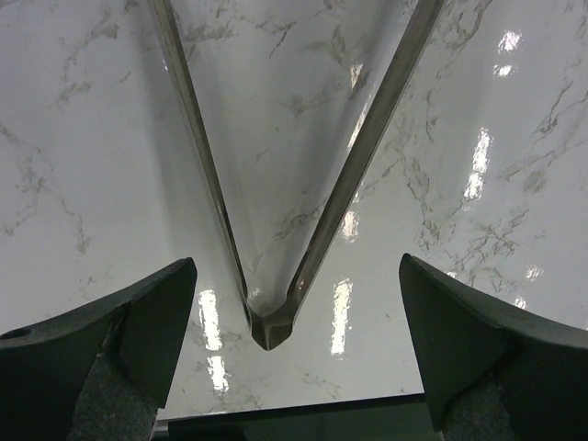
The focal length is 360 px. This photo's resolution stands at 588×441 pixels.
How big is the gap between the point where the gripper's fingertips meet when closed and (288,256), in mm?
44

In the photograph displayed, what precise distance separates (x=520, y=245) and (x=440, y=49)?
12.6cm

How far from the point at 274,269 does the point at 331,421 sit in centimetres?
14.4

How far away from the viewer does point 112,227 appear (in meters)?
0.172

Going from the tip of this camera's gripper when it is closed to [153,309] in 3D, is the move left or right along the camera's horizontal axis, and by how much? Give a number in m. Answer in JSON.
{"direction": "left", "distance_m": 0.042}

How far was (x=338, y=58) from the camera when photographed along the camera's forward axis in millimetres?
150

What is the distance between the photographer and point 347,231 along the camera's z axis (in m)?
0.190

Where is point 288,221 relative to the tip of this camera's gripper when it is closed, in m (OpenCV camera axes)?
(-0.004, -0.019, 0.034)

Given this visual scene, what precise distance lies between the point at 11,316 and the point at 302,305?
6.13 inches

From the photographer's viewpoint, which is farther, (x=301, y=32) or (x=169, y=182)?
(x=169, y=182)

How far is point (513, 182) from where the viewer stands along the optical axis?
0.189 meters

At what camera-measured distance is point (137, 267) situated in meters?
0.184

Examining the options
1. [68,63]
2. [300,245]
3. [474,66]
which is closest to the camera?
[68,63]

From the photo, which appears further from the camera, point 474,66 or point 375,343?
point 375,343

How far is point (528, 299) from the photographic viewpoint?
233mm

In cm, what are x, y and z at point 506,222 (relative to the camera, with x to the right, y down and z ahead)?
(11.6, 0.0, 20.1)

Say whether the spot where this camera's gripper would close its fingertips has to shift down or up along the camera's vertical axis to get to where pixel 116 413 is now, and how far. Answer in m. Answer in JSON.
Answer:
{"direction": "down", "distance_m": 0.028}

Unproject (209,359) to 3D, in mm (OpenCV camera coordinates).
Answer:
(-56, 85, 222)

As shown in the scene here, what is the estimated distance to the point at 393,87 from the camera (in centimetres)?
15.8

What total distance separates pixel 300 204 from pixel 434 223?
7.5 centimetres

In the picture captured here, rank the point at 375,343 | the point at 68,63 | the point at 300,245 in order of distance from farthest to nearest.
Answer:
the point at 375,343, the point at 300,245, the point at 68,63

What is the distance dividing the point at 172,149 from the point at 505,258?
0.641 feet

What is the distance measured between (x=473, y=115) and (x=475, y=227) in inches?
2.51

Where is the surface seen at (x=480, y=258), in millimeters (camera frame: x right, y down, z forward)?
(106, 22, 211)

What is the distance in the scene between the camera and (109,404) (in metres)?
0.084

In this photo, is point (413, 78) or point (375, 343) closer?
point (413, 78)

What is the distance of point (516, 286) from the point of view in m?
0.226
